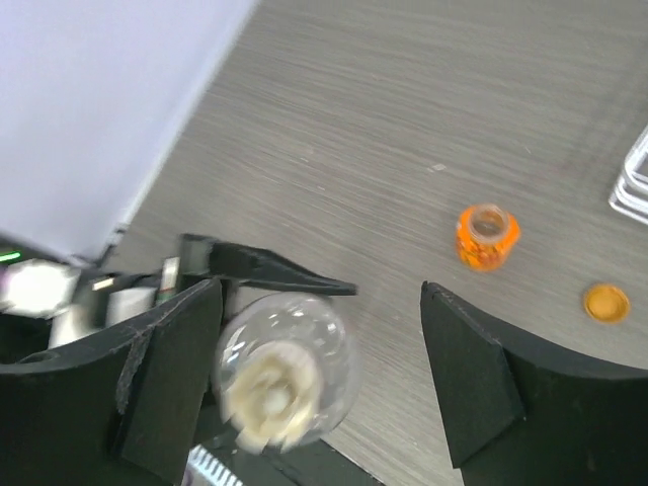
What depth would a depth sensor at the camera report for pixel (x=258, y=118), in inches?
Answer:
25.2 in.
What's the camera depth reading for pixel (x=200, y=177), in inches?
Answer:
25.5 in.
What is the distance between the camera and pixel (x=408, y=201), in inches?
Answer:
20.7 in.
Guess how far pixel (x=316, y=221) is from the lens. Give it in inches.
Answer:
22.1 in.
